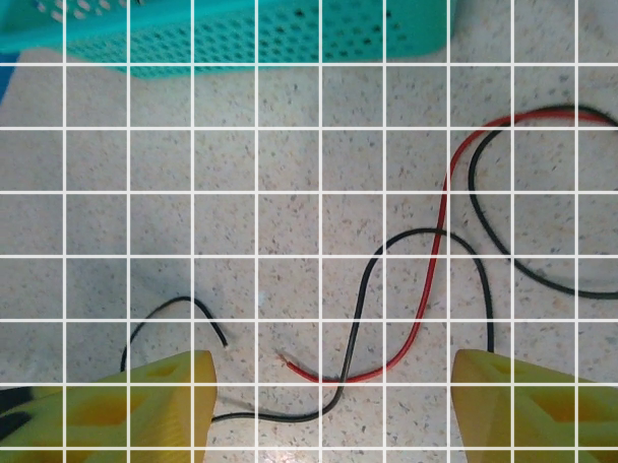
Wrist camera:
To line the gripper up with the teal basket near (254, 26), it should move 43mm to the left and 73mm up.
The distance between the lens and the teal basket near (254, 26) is 224mm.
